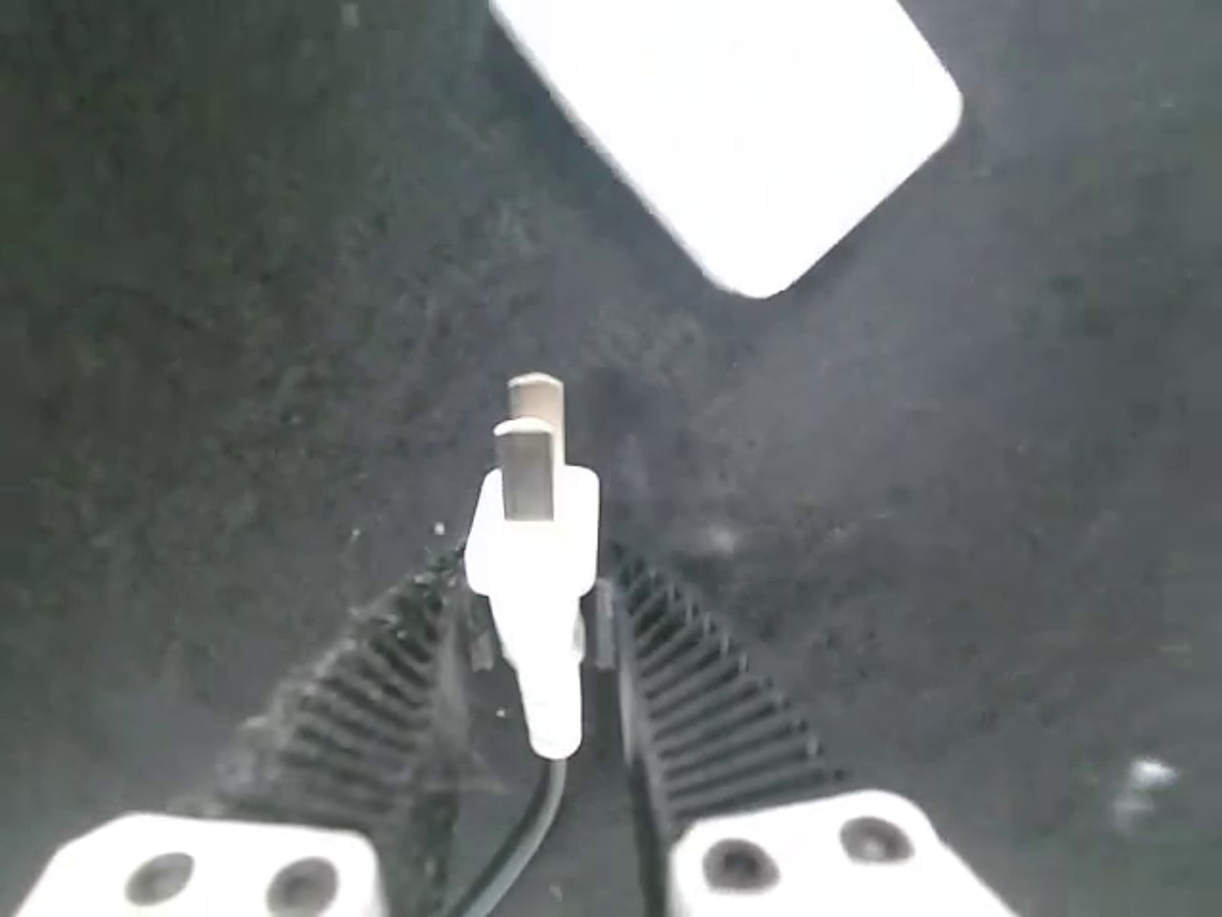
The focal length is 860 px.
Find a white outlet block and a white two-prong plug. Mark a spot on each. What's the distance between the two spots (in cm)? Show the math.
White outlet block: at (736, 113), depth ~ 9.5 cm
White two-prong plug: at (535, 545), depth ~ 10.9 cm
Gap across the image ~ 5.4 cm
Depth gap = 10.9 - 9.5 = 1.4 cm
Distance = sqrt(gap across the image**2 + depth gap**2) = sqrt(5.4**2 + 1.4**2) = 5.6 cm
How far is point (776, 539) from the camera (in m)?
0.133
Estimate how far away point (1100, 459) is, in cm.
13.2
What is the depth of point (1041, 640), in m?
0.141
